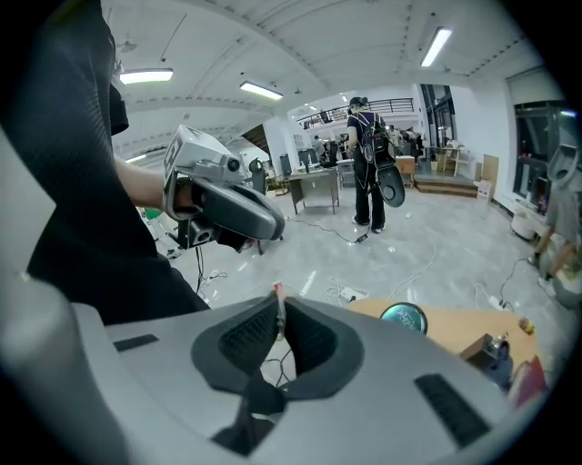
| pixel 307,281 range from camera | 4.1 feet. |
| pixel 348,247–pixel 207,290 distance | 5.5 feet. |
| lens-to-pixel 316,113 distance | 11.5 feet. |
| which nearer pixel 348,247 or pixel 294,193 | Pixel 348,247. |
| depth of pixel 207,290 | 4.5 feet. |
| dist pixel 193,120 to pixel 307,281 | 14.3 feet. |
